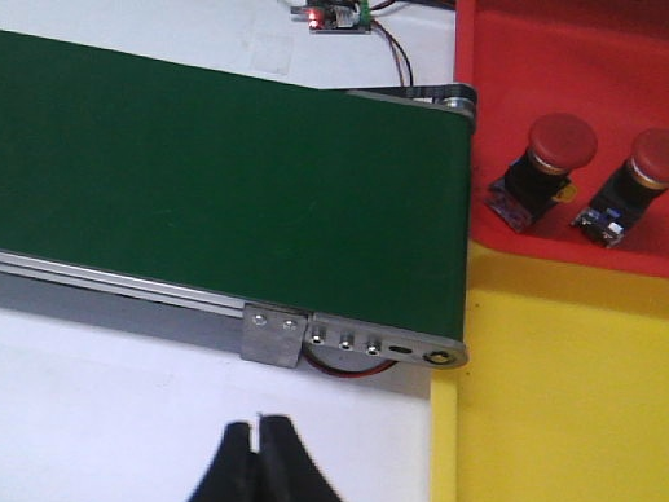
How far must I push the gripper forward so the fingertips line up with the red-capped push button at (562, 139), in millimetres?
274 mm
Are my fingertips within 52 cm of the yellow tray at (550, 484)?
Yes
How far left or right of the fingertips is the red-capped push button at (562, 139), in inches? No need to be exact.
Right 7 in
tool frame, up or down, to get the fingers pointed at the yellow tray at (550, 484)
Down
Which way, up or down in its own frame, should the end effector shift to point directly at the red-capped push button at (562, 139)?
Up
